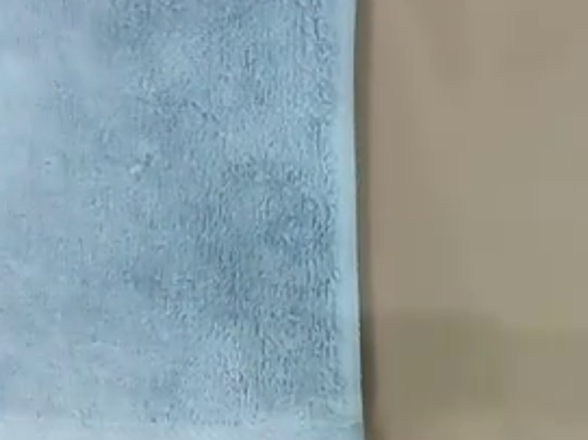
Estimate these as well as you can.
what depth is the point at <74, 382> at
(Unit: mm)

244

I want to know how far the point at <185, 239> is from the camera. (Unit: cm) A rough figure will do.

23

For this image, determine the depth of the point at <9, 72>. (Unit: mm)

232

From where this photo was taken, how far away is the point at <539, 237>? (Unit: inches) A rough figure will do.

8

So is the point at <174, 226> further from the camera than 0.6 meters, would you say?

no

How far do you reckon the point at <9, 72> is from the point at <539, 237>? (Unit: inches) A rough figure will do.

7

